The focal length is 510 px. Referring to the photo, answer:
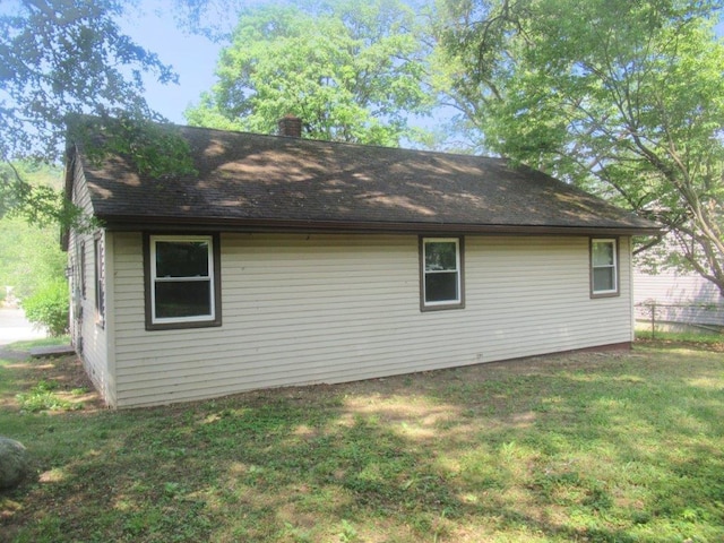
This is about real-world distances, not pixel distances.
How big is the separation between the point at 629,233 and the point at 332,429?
8872 millimetres

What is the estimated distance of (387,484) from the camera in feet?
14.1

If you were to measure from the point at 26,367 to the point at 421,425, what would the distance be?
888cm

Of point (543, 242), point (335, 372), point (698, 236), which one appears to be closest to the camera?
point (335, 372)

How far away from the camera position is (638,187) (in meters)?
13.9

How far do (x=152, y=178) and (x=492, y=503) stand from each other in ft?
20.7

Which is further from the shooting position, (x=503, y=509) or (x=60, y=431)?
(x=60, y=431)

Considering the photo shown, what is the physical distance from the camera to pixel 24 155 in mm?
5727

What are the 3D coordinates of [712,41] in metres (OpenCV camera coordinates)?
(8.09, -5.32, 11.79)

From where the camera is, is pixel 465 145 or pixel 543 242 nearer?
pixel 543 242

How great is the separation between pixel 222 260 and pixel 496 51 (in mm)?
9124

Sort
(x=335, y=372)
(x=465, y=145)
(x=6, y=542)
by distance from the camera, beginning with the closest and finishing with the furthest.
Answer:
(x=6, y=542)
(x=335, y=372)
(x=465, y=145)

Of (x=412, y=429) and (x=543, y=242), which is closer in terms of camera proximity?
(x=412, y=429)

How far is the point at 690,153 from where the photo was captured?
11688mm

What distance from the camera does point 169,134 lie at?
20.0ft

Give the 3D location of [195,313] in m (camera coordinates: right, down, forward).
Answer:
(-2.38, 0.60, 7.26)

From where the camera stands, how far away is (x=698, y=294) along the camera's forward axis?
18.6 meters

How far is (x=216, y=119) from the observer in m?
23.0

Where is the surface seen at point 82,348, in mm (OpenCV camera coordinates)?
(-5695, 1576, 10375)

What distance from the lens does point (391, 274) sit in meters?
8.82

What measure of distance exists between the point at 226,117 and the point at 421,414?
2166 centimetres

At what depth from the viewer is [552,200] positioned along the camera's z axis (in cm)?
1176

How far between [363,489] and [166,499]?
157cm
